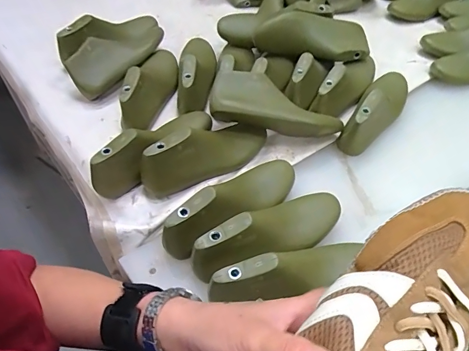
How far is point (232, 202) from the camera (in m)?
0.546
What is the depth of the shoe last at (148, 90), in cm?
72.9
